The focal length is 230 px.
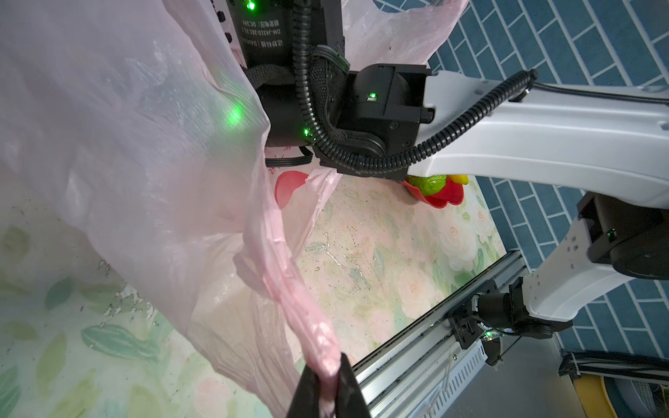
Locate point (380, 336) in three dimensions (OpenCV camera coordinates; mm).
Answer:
(88, 163, 378)

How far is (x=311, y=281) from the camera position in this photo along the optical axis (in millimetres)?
341

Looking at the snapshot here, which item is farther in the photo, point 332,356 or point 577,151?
point 577,151

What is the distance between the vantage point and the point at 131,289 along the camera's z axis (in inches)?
9.47

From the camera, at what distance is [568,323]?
0.363m

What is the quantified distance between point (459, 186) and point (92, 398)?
2.112ft

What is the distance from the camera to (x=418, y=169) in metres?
0.185

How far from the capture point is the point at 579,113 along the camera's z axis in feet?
0.507

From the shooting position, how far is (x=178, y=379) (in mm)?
241

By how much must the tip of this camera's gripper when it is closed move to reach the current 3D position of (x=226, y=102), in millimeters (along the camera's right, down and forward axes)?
(-58, -121, 45)

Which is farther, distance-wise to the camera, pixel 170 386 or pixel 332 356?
pixel 170 386

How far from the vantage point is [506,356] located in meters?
0.529

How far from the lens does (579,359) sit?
63.0 centimetres

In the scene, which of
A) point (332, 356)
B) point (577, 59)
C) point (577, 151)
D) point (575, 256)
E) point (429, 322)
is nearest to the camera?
point (332, 356)

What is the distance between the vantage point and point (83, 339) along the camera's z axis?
8.46 inches

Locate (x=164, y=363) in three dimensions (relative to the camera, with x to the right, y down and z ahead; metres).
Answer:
(-0.164, 0.128, 0.239)

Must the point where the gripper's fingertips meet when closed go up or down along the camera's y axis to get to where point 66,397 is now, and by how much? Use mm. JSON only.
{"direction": "down", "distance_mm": 85}

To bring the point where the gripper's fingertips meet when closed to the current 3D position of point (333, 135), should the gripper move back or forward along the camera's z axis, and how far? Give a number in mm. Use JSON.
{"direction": "forward", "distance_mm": 78}

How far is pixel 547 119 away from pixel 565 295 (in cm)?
28.5

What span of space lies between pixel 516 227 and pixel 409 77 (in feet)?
2.370

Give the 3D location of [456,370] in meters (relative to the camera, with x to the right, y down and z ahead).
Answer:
(0.248, 0.250, 0.441)

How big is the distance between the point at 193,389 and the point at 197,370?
0.016 meters

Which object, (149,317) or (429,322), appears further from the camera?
(429,322)

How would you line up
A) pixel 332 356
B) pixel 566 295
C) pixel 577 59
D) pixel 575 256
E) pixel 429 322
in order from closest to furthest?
pixel 332 356
pixel 575 256
pixel 566 295
pixel 429 322
pixel 577 59

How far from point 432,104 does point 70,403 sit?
37.8 cm

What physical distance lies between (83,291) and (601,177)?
433 millimetres

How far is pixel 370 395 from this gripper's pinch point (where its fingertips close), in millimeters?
312
